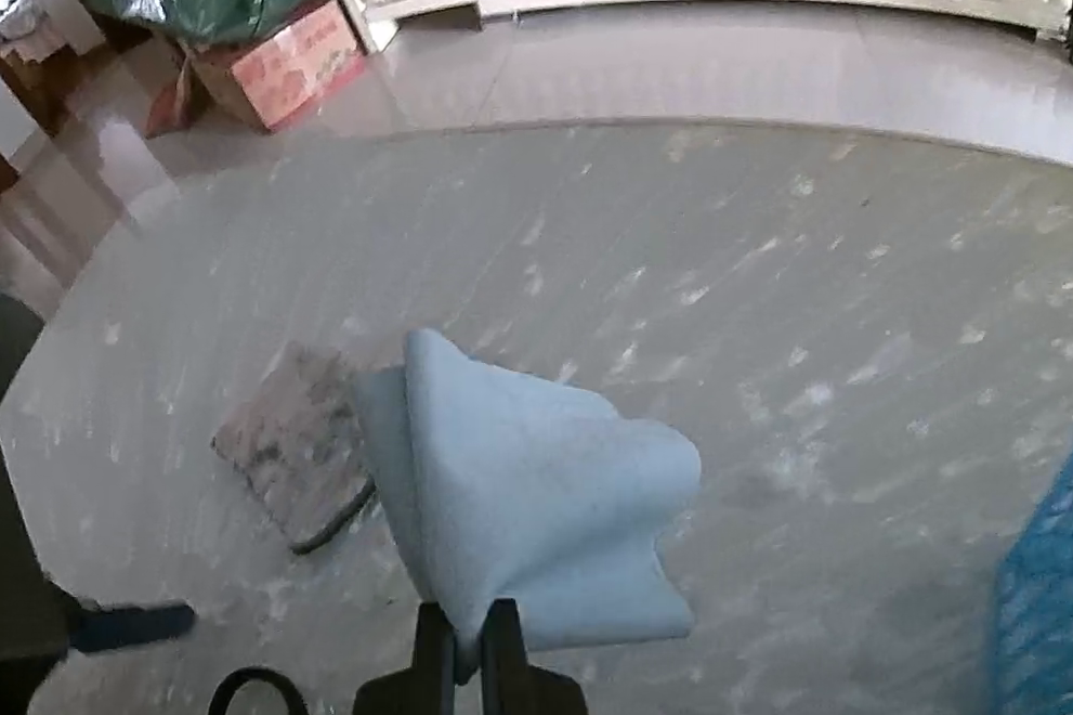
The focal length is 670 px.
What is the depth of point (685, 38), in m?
1.097
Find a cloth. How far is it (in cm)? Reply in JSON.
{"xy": [515, 488], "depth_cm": 13.3}
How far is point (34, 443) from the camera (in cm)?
39.6
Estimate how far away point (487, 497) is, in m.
0.131
